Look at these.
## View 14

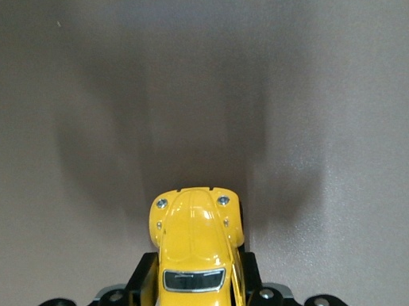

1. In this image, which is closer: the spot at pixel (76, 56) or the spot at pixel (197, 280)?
The spot at pixel (197, 280).
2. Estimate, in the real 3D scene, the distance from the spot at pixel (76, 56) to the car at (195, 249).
11.4 cm.
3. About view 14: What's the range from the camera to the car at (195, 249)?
13.5 cm.
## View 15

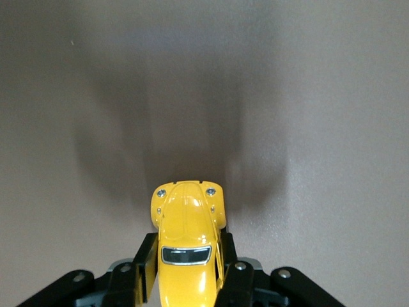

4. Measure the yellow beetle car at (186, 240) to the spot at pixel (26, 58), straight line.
15.5 cm.
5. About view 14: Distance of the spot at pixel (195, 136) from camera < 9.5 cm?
No.
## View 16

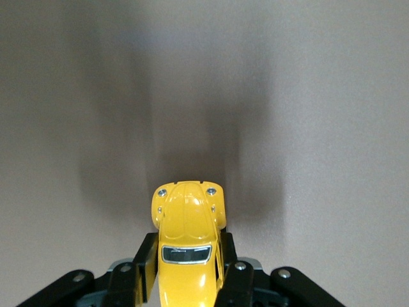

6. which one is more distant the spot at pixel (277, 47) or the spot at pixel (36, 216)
The spot at pixel (36, 216).
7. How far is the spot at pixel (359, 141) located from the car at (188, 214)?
11.5 cm.
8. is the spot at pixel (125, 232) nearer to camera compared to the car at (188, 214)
No.
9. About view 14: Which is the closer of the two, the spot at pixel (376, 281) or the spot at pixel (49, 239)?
The spot at pixel (376, 281).
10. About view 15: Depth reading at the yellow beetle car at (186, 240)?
12.8 cm.
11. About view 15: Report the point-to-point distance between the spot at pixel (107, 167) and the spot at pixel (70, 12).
10.0 cm.
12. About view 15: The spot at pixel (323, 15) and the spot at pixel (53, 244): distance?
23.4 cm.
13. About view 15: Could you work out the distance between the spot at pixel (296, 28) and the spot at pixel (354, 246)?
14.0 cm.
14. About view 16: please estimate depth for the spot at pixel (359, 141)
15.4 cm.
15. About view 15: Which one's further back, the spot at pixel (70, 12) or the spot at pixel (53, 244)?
The spot at pixel (53, 244).
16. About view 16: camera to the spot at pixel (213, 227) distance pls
13.4 cm.
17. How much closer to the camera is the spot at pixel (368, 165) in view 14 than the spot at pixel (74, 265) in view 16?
3.3 cm.
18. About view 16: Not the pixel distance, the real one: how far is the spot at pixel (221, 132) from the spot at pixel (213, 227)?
6.1 cm.
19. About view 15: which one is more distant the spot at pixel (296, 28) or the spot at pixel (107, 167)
The spot at pixel (107, 167).
